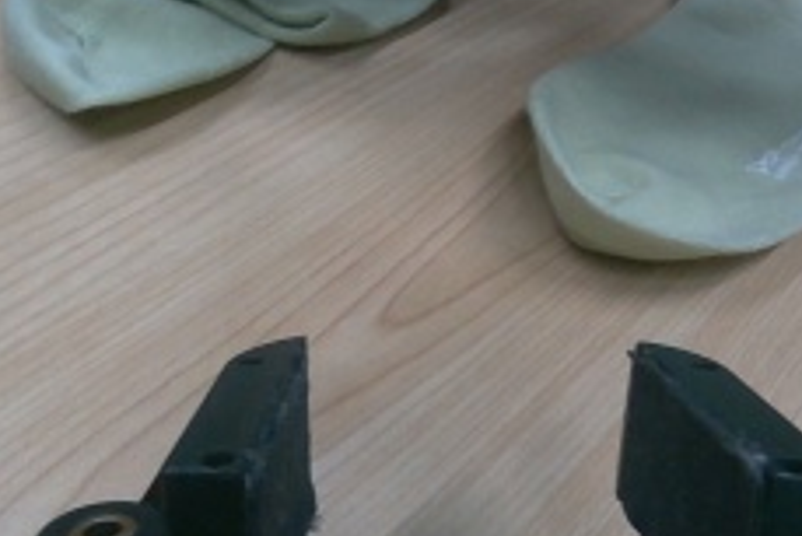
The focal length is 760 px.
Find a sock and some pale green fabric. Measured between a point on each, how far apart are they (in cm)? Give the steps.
Sock: at (113, 43), depth ≈ 19.1 cm
Pale green fabric: at (712, 127), depth ≈ 20.5 cm
Gap across the image ≈ 15.8 cm
Depth gap = 20.5 - 19.1 = 1.4 cm
Total distance = √(gap across the image² + depth gap²) = √(15.8² + 1.4²) = 15.9 cm
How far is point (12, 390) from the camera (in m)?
0.136
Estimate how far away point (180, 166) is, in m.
0.176
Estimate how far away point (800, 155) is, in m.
0.197
